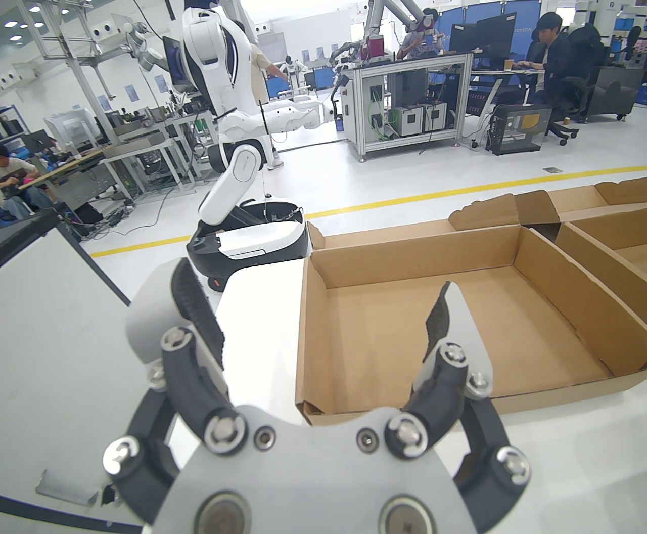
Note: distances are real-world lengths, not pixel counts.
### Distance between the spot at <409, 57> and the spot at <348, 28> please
246 cm

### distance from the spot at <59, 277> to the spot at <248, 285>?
32 cm

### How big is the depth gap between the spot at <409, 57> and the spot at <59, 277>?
216 cm

